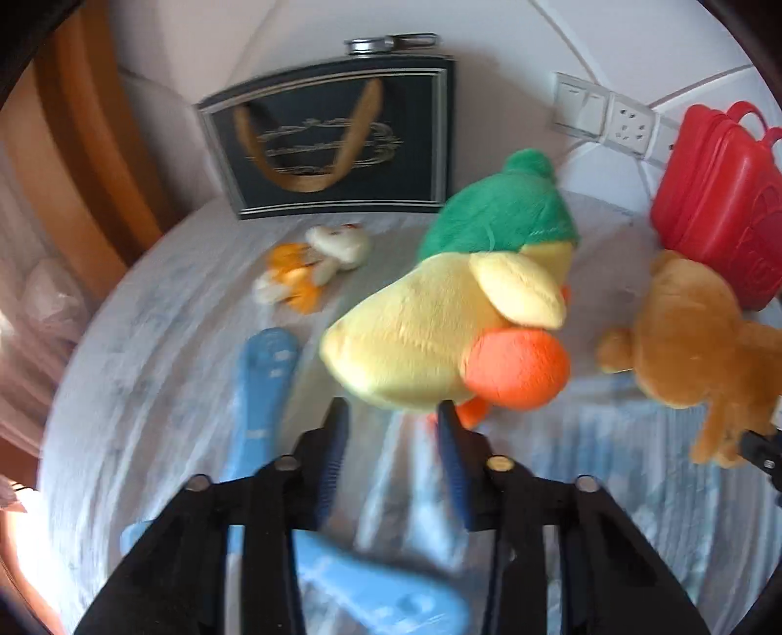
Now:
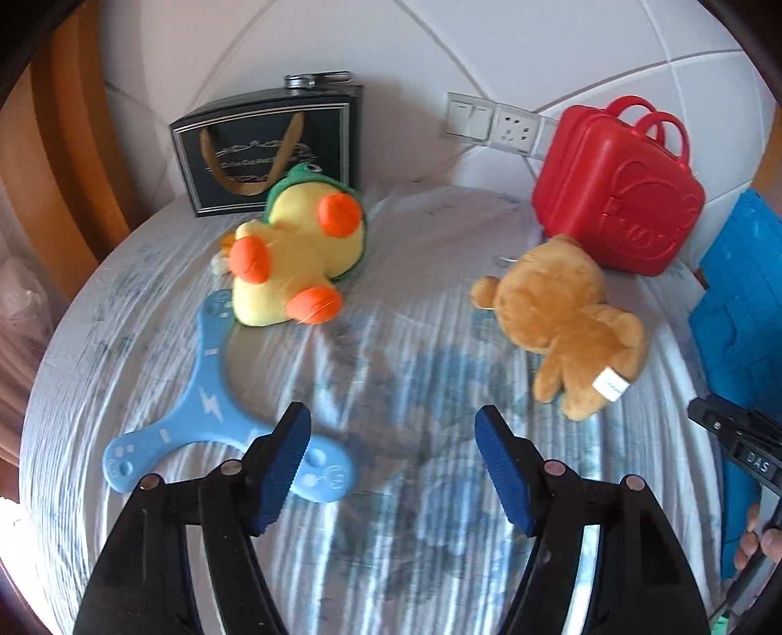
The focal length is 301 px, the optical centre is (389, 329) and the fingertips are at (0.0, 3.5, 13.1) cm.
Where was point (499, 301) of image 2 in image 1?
[642, 356]
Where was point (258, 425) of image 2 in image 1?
[333, 551]
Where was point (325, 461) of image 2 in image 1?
[430, 609]
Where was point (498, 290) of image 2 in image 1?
[636, 345]
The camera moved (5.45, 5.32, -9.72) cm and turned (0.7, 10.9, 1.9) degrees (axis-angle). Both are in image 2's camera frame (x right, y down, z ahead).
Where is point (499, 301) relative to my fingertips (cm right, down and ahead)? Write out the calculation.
In image 1: (642, 356)
Lens distortion: too large to triangulate
Depth by eye ≈ 27.9 cm
Right of the camera ≈ 10.8 cm
Down from the camera ≈ -2.8 cm
Offset = (right, down, depth) - fingertips = (10.8, -2.8, 27.9) - (0.0, 3.5, 13.1) = (10.8, -6.3, 14.8) cm
Would the fingertips close on that exact spot? no
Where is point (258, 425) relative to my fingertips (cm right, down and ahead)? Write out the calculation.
In image 1: (333, 551)
Lens distortion: too large to triangulate
Depth by eye ≈ 22.7 cm
Right of the camera ≈ -11.0 cm
Down from the camera ≈ 8.1 cm
Offset = (right, down, depth) - fingertips = (-11.0, 8.1, 22.7) - (0.0, 3.5, 13.1) = (-11.0, 4.6, 9.6) cm
Would the fingertips close on that exact spot? no
